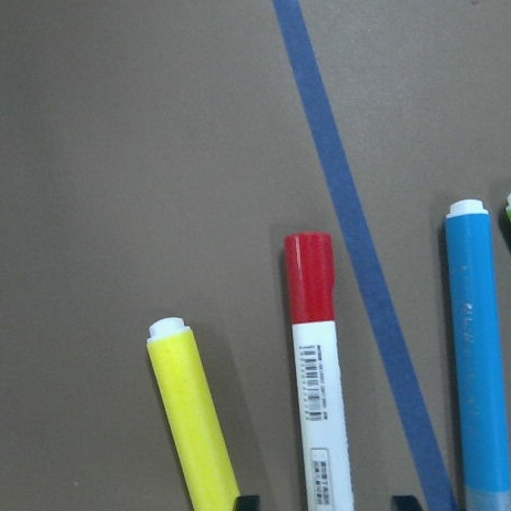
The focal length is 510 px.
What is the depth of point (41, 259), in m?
0.19
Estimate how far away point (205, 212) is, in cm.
19.3
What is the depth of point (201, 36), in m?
0.20
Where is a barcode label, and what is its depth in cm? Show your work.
Position in the image: (308, 355)
Edge pixels: (309, 346), (316, 420)
Span in pixels = √((316 - 309)² + (420 - 346)²) = 74 px
Actual span ≈ 2.4 cm
Depth = focal length · actual span / span in pixels = 510 · 2.4 / 74 = 16.5 cm
